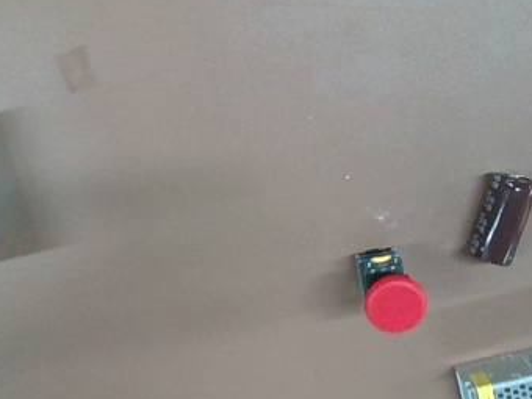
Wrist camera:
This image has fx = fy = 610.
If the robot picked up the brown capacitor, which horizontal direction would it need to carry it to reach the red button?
left
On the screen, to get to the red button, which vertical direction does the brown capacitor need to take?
down
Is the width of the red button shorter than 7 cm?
Yes.
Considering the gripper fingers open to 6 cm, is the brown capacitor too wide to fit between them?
No.
